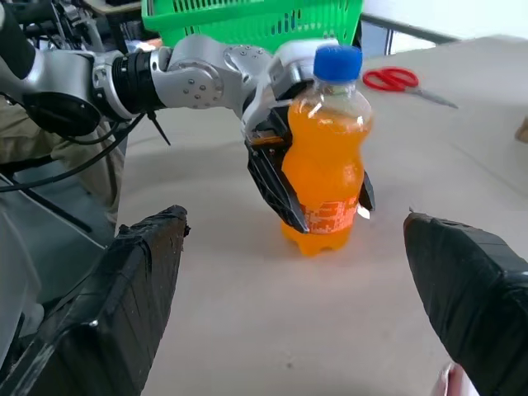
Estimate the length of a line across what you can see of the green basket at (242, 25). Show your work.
True span ≈ 35.8 cm
Opposite edges: (145, 25), (355, 25)
Apparent span = 355 - 145 = 210 px
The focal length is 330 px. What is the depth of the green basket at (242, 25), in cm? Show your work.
Distance from the camera = focal length × true span / apparent span = 330 × 35.8 / 210 = 56.3 cm
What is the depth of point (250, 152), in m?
0.253
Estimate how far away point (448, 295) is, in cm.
7.7
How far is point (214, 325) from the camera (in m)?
0.225
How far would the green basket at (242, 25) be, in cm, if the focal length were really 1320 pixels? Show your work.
Distance from the camera = focal length × true span / apparent span = 1320 × 35.8 / 210 = 225.0 cm
